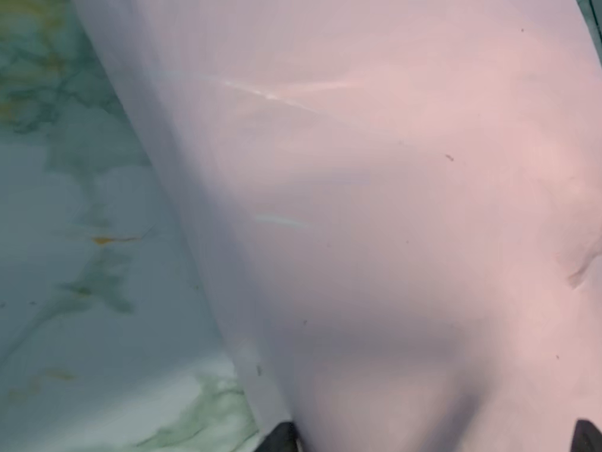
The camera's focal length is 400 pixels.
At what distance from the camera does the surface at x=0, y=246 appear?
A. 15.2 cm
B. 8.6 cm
A.
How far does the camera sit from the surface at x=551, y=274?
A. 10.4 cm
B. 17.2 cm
A.
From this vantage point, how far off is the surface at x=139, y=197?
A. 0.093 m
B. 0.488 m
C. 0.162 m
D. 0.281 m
C.
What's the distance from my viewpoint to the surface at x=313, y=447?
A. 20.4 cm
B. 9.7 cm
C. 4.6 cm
B.
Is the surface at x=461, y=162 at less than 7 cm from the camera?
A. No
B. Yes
A.
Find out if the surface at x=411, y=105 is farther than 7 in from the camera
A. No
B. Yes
A.
